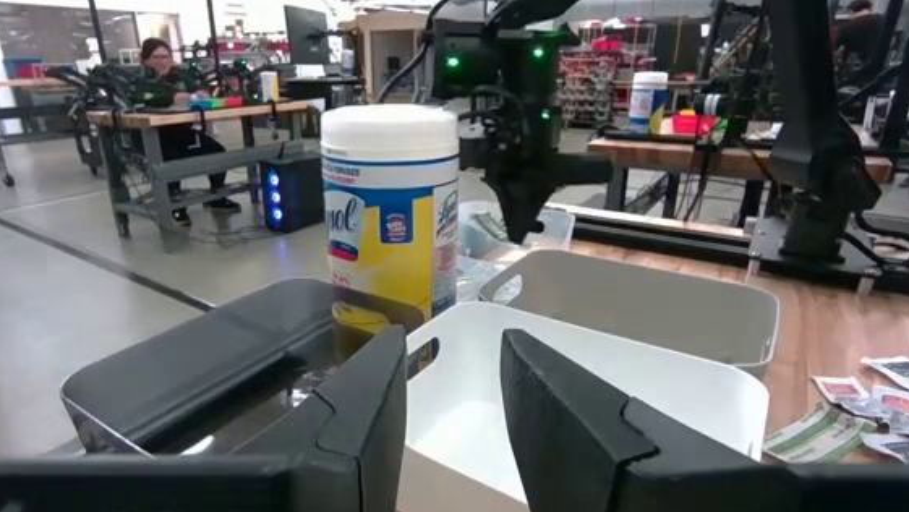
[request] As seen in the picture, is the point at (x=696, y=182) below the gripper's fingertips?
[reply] No.
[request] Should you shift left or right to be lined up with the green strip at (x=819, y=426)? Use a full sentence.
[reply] To center on the green strip at (x=819, y=426), the arm must translate right.
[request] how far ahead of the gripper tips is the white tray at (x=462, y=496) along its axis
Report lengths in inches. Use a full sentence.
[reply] Along the gripper's pointing direction, the white tray at (x=462, y=496) lies ahead of the fingertips by 4.4 in.
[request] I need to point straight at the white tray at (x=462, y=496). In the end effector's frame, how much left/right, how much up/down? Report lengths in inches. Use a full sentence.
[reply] Move the gripper 0.6 in to the right and 5.5 in down.
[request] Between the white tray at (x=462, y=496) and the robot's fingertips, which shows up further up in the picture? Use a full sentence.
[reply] The robot's fingertips are further up in the picture.
